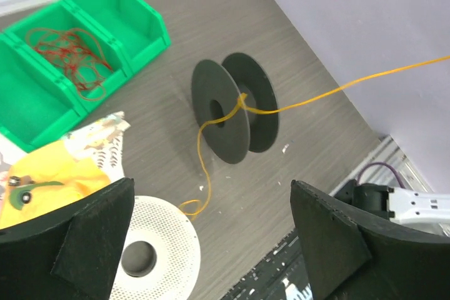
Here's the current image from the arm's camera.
Operator: need to line the fingers up with the spool located at (x=244, y=134), which way, left or right?
Robot: right
